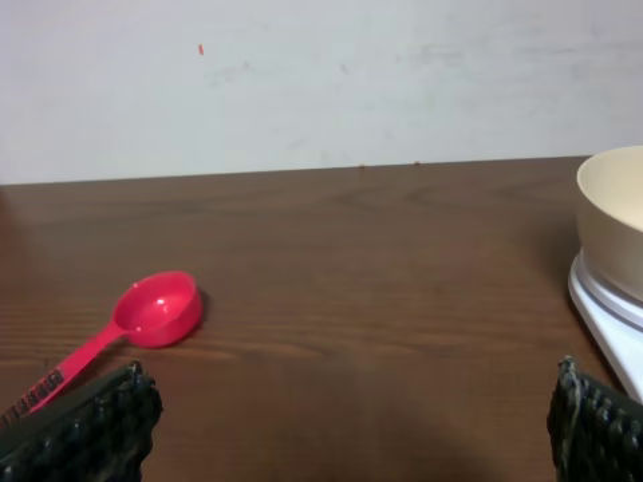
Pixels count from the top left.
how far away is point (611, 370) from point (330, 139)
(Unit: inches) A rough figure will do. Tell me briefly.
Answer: roughly 17 in
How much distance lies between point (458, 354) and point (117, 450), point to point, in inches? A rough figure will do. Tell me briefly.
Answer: Roughly 10 in in a straight line.
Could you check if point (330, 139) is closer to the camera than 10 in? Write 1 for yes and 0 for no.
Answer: 0
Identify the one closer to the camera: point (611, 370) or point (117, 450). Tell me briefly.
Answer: Point (117, 450) is in front.
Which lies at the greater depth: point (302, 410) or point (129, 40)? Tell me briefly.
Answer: Point (129, 40).
